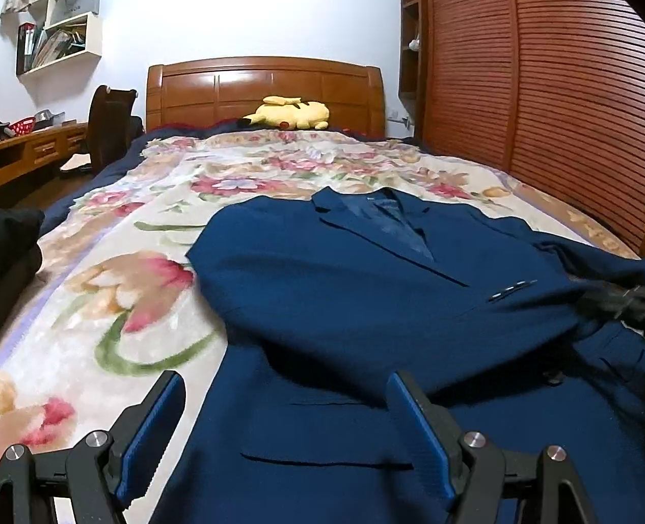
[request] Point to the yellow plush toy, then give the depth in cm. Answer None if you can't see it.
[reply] (287,115), 142 cm
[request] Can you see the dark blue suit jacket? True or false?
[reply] true
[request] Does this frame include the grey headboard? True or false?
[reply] false
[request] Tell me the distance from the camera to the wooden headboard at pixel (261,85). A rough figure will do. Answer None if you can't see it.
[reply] 150 cm or so.
